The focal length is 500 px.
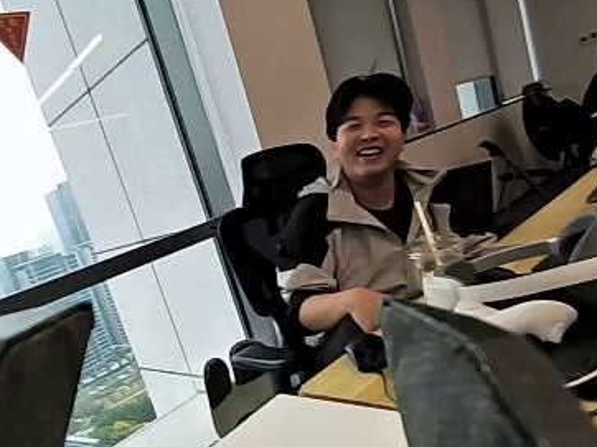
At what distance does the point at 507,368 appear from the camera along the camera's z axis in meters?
0.07

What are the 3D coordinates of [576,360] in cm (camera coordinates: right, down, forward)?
(30.3, 15.3, 58.2)

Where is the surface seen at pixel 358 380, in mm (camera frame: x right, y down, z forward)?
(88, 230, 728)

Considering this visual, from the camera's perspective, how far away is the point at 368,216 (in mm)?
1249

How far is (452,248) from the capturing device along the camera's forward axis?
0.90 m

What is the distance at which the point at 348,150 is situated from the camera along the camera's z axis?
1.24 m

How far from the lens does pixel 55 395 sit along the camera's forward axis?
77 mm

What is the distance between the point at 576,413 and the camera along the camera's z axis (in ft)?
0.21

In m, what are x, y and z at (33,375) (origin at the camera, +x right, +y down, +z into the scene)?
(-0.041, 0.023, 0.071)

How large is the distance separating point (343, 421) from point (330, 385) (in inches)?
5.10

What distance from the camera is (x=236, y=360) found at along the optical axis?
1.30m

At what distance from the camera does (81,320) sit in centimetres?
8.9

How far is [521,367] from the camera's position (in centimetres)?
7.1
